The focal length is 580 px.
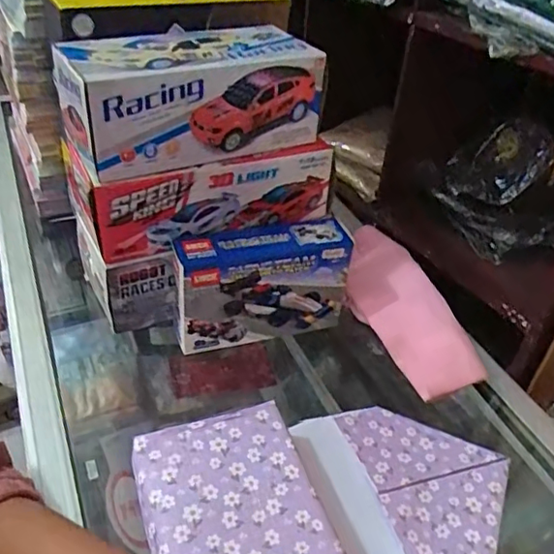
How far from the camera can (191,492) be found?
34.8 centimetres

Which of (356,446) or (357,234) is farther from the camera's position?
(357,234)

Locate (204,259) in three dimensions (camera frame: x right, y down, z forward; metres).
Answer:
(-0.056, -0.014, 0.448)

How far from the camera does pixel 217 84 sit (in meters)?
0.418

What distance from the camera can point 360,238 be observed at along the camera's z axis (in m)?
0.576

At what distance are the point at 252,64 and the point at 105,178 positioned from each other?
13.8cm

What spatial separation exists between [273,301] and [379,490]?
0.558 feet

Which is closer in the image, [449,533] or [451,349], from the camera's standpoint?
[449,533]

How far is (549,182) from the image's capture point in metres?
0.848

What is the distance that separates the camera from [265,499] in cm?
35.0

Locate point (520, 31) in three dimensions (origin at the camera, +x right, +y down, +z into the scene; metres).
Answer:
(0.290, -0.292, 0.691)

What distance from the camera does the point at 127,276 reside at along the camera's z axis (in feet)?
1.536

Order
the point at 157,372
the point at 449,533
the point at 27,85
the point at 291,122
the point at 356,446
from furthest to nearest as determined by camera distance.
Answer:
the point at 157,372
the point at 27,85
the point at 291,122
the point at 356,446
the point at 449,533

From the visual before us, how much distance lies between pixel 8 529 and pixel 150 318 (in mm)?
218

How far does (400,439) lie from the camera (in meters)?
0.442

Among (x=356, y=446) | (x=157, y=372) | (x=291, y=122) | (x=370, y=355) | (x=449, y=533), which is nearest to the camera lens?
(x=449, y=533)

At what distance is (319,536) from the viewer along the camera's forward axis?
1.098ft

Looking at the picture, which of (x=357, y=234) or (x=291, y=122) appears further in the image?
(x=357, y=234)

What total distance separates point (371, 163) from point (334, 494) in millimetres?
702

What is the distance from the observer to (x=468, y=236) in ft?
2.871

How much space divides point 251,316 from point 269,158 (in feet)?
0.433

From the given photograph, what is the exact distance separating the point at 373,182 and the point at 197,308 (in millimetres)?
608

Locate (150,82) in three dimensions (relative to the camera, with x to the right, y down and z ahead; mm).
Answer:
(-84, -130, 388)
